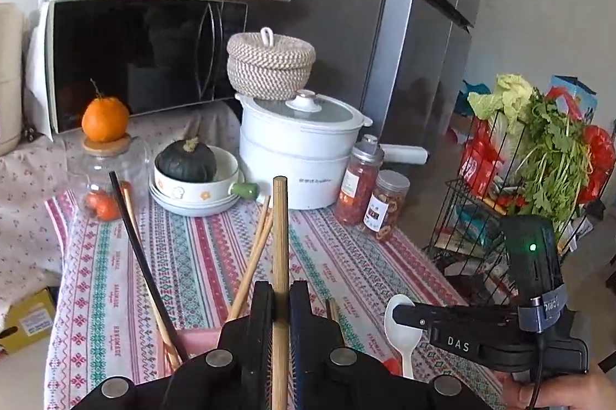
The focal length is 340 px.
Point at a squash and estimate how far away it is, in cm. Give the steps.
Position in the image: (186, 160)
Endpoints: (156, 157), (216, 161)
Size in the image = sqrt((216 - 156)^2 + (161 - 157)^2) = 60 px
True size: about 10.4 cm
Distance = focal length * true size / size in the image = 340 * 10.4 / 60 = 58.9 cm
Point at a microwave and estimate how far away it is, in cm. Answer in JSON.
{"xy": [153, 49], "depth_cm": 58.5}
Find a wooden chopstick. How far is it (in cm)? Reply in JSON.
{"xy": [281, 185], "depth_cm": 14.8}
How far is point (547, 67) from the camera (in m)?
2.041
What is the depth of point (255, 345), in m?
0.081
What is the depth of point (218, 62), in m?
0.728
